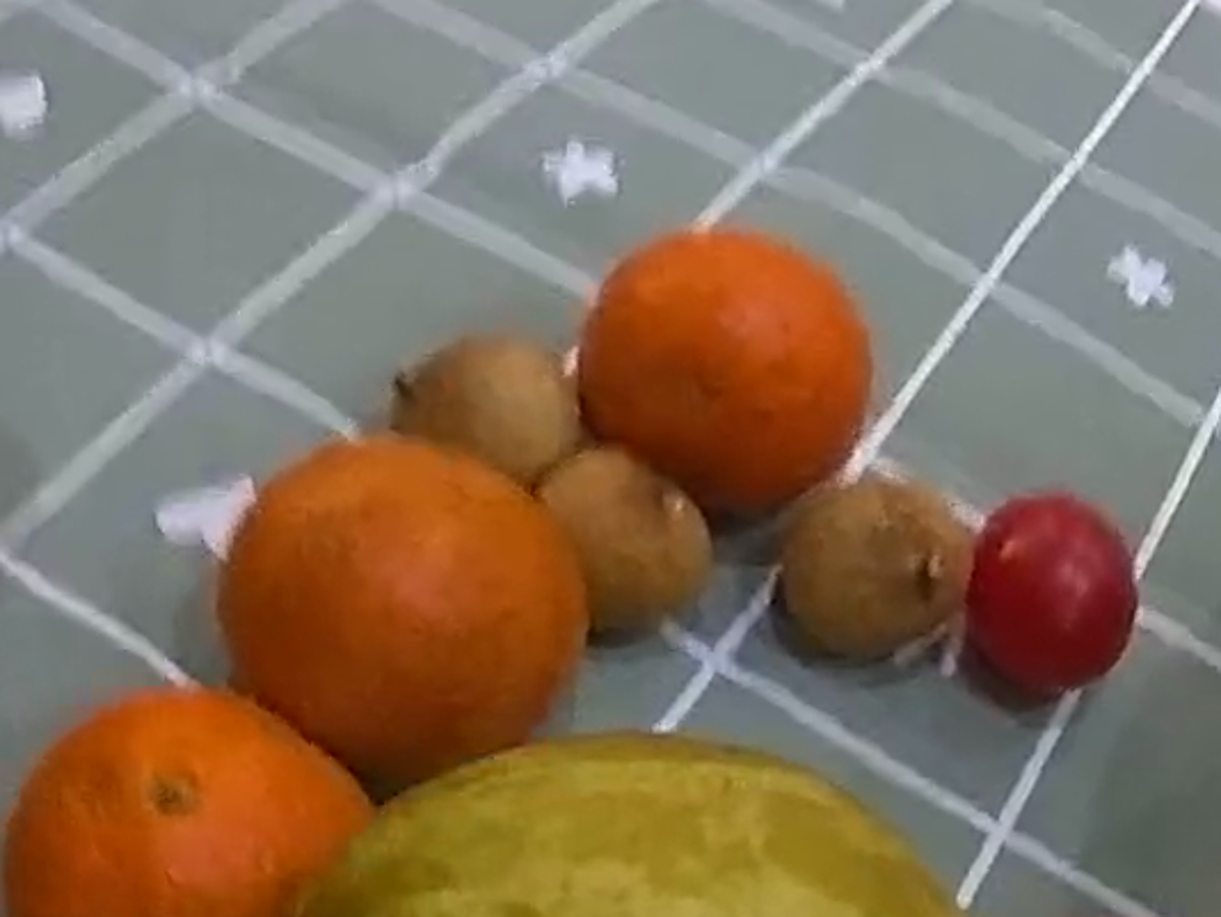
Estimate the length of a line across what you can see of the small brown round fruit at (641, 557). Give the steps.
Real span ~ 2.6 cm
Opposite edges: (598, 447), (666, 620)
Span in pixels = sqrt((666 - 598)**2 + (620 - 447)**2) = 186 px
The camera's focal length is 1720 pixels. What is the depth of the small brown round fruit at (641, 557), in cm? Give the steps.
Distance = focal length * real span / span in pixels = 1720 * 2.6 / 186 = 24.0 cm
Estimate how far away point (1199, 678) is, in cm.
25.9
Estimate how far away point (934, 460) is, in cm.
27.6
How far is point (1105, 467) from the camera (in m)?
0.282
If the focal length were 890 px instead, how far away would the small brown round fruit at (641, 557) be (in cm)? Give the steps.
Distance = focal length * real span / span in pixels = 890 * 2.6 / 186 = 12.4 cm
